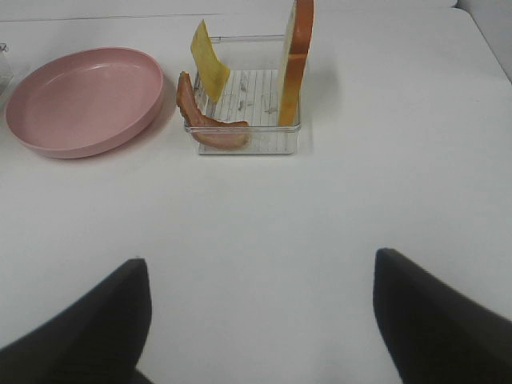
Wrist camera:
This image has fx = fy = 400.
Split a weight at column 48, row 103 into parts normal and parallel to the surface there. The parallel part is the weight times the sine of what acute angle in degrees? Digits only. 3
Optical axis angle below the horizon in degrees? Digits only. 53
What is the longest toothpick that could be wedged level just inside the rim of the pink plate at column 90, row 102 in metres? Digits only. 0.195
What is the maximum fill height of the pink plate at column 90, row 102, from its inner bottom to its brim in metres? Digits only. 0.021
